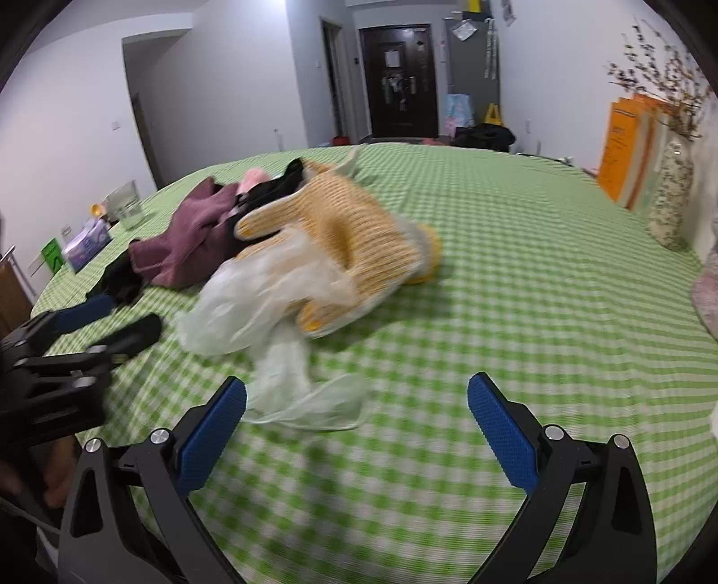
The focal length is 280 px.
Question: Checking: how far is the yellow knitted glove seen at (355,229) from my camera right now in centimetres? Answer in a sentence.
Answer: Looking through the camera, the yellow knitted glove seen at (355,229) is about 18.6 cm away.

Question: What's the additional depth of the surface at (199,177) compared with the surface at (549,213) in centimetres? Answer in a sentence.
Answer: The surface at (199,177) sits deeper in the scene than the surface at (549,213), by 40.8 cm.

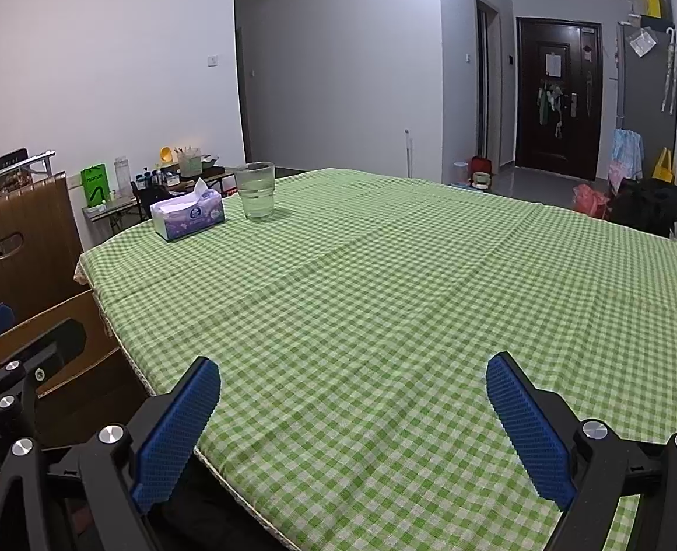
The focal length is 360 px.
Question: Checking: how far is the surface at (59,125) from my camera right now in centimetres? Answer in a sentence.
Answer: Looking through the camera, the surface at (59,125) is about 172.8 cm away.

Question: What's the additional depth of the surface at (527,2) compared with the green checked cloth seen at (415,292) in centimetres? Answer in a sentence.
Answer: The surface at (527,2) sits deeper in the scene than the green checked cloth seen at (415,292), by 276.5 cm.

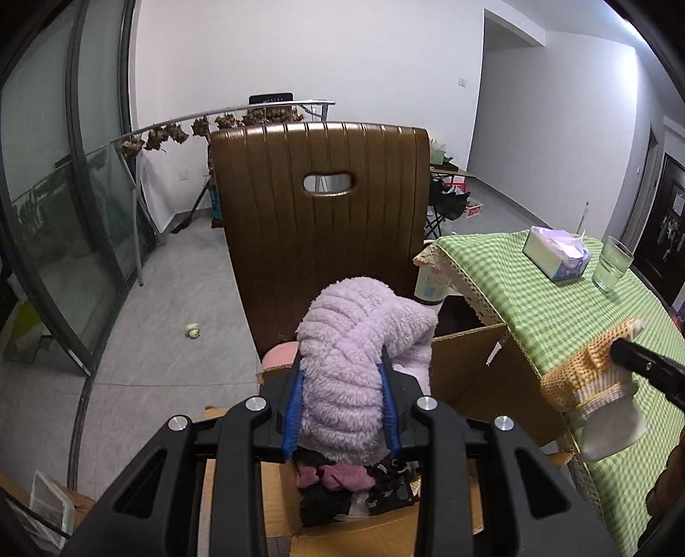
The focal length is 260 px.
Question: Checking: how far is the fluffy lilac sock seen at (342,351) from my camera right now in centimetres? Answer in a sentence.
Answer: Looking through the camera, the fluffy lilac sock seen at (342,351) is about 9.7 cm away.

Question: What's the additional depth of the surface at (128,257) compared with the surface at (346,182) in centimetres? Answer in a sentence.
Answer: The surface at (128,257) sits deeper in the scene than the surface at (346,182), by 96.2 cm.

